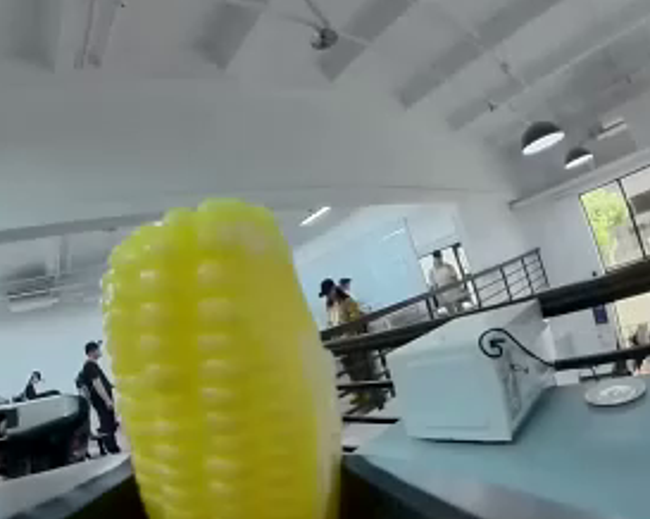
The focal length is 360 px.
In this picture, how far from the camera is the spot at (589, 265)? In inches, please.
About 267.1 inches.
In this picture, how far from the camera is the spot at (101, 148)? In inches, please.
About 82.0 inches.
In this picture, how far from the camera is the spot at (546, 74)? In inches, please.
About 183.8 inches.
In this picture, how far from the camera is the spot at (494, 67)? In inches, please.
About 181.8 inches.
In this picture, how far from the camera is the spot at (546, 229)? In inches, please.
About 282.6 inches.
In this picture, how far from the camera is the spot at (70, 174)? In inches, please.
About 74.8 inches.
